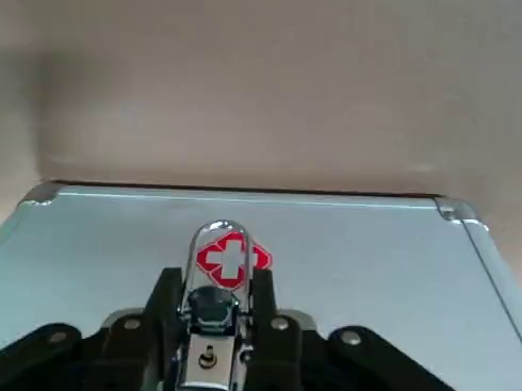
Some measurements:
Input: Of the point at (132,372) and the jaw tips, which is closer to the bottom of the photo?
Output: the point at (132,372)
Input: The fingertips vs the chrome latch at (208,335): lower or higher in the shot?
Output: higher
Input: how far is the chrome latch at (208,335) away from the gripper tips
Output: 1.8 centimeters
